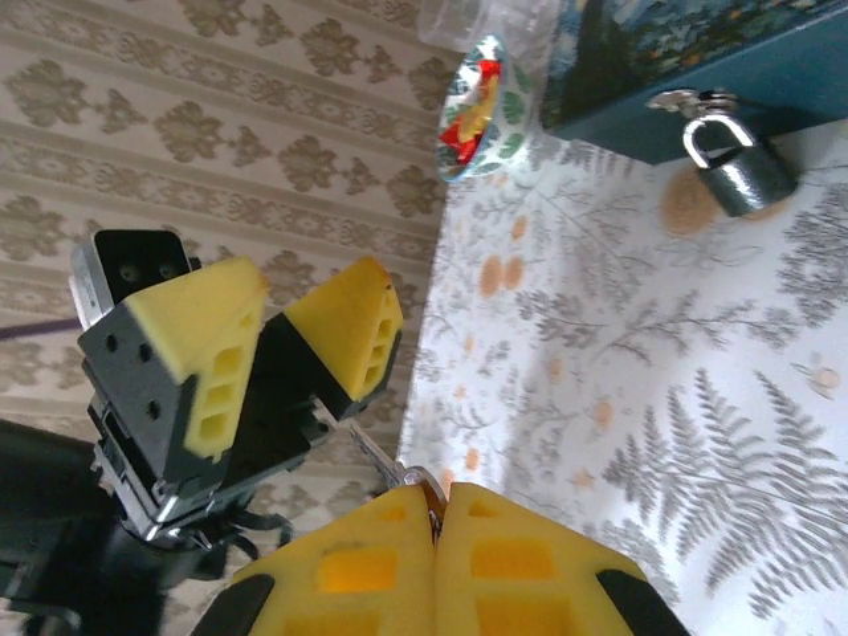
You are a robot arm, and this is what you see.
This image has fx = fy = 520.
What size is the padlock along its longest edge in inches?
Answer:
1.9
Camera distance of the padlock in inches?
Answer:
8.6
